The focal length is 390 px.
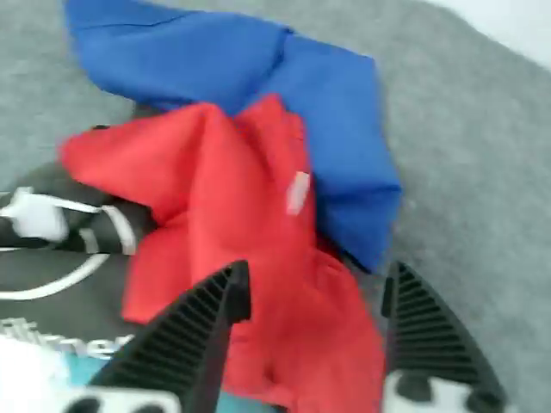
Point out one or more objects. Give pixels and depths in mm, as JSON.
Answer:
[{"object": "red shirt", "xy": [241, 216], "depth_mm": 195}, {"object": "blue shirt", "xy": [284, 95], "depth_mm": 248}, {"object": "black printed shirt", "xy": [52, 249], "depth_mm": 181}]

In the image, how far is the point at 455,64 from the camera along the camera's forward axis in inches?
13.02

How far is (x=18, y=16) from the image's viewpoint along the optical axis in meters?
0.307

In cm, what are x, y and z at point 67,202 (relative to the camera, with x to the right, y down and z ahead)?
(-10.4, -0.2, 19.7)

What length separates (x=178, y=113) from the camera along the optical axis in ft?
0.654

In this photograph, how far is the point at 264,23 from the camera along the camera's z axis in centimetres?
26.6

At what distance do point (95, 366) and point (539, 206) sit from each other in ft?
1.070

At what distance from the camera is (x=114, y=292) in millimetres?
179

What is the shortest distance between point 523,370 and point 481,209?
0.390ft

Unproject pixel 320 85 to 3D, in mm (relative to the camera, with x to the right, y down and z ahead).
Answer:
(30, -79, 251)

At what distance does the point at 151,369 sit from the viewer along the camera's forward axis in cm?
8.5

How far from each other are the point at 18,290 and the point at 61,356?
0.045 m

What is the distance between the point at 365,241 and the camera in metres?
0.258

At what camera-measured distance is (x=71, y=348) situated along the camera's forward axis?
17.6cm

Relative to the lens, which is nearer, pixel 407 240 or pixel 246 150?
pixel 246 150

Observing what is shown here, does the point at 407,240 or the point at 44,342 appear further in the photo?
the point at 407,240

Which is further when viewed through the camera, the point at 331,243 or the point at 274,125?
the point at 331,243

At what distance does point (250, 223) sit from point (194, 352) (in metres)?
0.108
